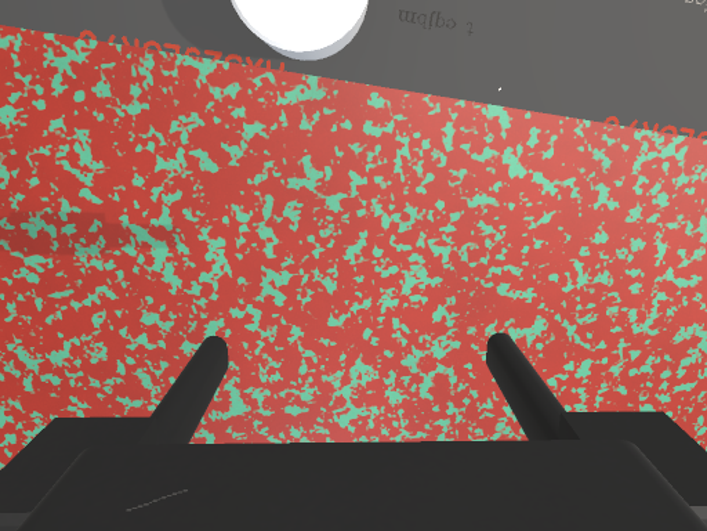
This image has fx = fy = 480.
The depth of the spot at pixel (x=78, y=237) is 224 millimeters.
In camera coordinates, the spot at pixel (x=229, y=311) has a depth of 237 millimeters.
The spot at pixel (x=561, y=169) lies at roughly 218 millimeters from the camera.
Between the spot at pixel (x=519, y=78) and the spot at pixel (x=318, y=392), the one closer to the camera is the spot at pixel (x=519, y=78).
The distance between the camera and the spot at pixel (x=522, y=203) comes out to 222 millimeters.
